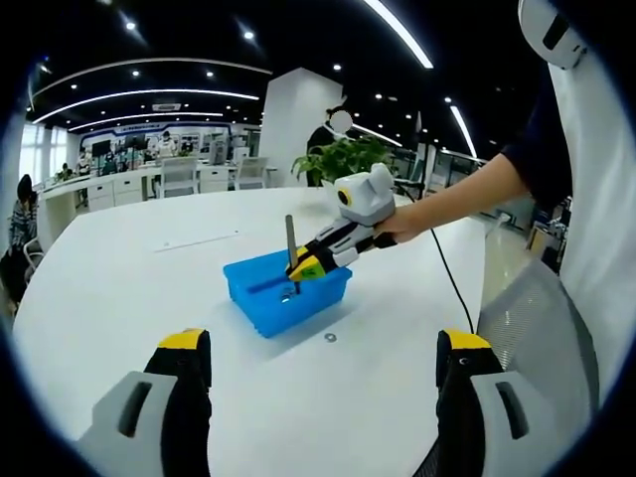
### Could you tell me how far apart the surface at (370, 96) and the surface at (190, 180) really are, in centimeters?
378.9 cm

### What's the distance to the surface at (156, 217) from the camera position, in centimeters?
56.3 cm

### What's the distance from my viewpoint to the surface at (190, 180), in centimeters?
203.8 cm

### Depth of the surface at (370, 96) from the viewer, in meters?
3.610 m

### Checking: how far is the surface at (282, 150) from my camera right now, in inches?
125.2 in

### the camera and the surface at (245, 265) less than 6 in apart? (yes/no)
no

